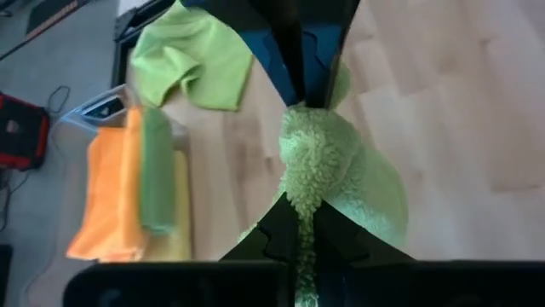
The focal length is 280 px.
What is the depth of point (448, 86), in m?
0.29
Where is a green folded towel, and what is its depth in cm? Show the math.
Position in the image: (157, 170)
Opposite edges: (140, 170), (174, 170)
Span in pixels = 174 − 140 = 34 px
True span ≈ 4.4 cm
Depth = focal length × true span / span in pixels = 280 × 4.4 / 34 = 36.2 cm
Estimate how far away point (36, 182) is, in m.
2.10
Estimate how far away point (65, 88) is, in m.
2.32
